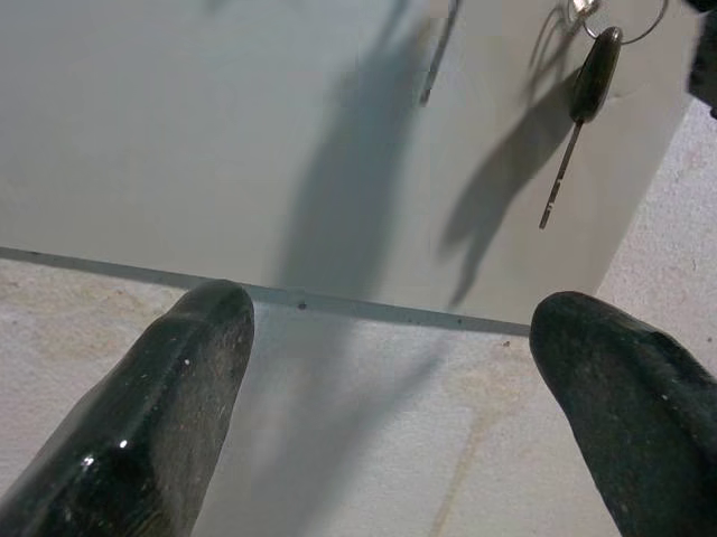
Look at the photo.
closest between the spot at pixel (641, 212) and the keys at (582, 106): the keys at (582, 106)
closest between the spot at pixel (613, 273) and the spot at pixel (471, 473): the spot at pixel (613, 273)
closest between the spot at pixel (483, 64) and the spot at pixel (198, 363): the spot at pixel (198, 363)
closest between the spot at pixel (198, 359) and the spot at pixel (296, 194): the spot at pixel (198, 359)
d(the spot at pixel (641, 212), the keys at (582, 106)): 8 cm
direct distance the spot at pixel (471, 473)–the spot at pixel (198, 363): 26 cm
